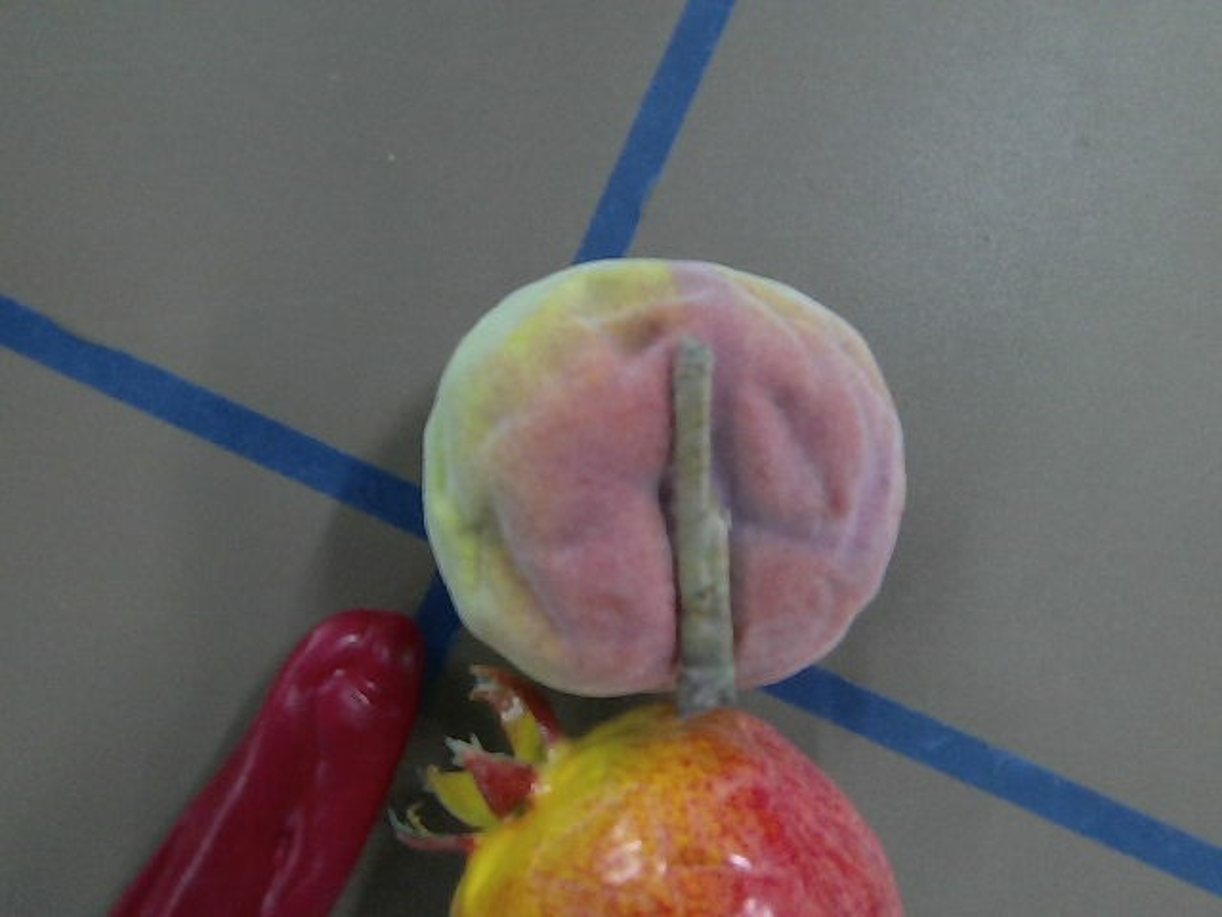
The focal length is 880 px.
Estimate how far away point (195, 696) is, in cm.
18.6
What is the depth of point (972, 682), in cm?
19.3
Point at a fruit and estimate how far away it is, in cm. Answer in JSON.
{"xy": [548, 520], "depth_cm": 12.7}
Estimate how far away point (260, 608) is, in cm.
18.8
